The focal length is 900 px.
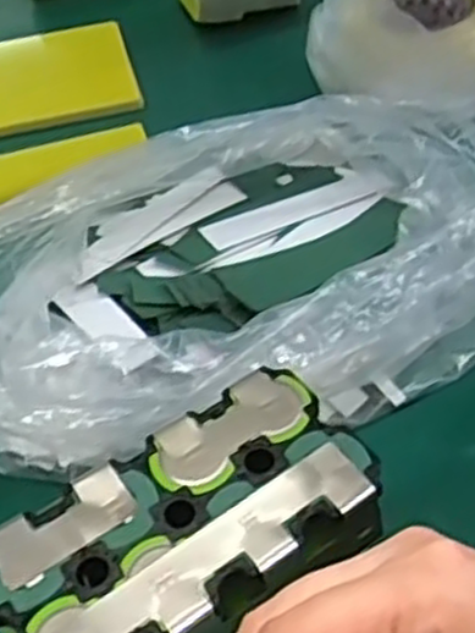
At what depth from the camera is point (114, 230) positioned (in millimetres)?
571

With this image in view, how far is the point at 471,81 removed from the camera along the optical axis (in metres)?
0.67

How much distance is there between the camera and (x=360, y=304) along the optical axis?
46.8 centimetres

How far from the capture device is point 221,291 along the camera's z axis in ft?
1.67

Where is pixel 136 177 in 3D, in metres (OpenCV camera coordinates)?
(-0.057, -0.077, 0.499)

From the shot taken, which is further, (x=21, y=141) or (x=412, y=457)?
(x=21, y=141)

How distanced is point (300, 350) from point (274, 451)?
12.3 cm

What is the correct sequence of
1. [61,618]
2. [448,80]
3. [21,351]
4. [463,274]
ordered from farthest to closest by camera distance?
[448,80], [463,274], [21,351], [61,618]

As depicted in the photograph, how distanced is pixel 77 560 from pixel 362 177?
0.37 meters

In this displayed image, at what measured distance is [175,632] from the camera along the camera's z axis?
0.29 meters

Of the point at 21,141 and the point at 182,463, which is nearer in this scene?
the point at 182,463

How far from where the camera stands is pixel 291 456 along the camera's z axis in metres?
0.33

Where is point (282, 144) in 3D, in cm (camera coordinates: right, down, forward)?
(3.0, -11.4, 59.3)

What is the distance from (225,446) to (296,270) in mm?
205

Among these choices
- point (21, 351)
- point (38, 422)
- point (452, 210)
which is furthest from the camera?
point (452, 210)

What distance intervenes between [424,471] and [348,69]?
32.3 cm

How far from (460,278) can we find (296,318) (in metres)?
0.11

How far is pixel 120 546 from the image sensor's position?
12.32 inches

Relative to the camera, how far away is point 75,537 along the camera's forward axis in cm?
31.6

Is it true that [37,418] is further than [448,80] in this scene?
No

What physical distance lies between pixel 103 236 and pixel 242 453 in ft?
0.88

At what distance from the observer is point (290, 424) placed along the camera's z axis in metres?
0.34

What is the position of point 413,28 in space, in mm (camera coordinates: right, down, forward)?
(126, -206, 631)
